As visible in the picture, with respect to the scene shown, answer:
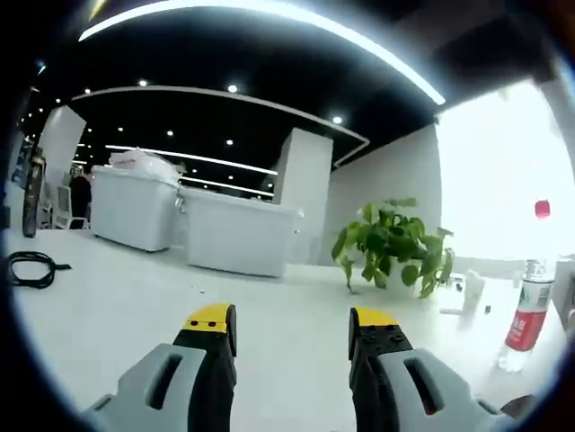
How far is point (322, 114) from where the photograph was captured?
2.708 m

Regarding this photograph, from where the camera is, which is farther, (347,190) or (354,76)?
(347,190)

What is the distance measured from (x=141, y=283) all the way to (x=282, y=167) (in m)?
2.820

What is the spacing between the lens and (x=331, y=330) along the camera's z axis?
0.283 m

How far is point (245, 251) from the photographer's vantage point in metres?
0.570

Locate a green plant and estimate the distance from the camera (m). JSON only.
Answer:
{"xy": [389, 247], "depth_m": 0.476}

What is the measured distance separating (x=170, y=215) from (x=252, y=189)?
5004mm

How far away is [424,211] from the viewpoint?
1.891 meters

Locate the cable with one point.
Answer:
[31,268]

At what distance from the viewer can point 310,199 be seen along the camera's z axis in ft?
9.163

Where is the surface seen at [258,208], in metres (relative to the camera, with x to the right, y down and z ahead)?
(-0.117, -0.025, 0.565)

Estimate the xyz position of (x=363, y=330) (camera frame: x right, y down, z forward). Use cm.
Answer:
(3.3, 5.7, 7.9)

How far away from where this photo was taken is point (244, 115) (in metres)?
3.041

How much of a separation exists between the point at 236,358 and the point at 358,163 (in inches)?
149.50

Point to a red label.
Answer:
[525, 310]

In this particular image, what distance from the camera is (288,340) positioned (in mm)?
237

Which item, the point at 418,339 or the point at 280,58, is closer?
the point at 418,339

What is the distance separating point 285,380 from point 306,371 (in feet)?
0.106

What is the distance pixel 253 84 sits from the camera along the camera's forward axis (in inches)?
88.27

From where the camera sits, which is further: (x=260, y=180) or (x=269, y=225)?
(x=260, y=180)
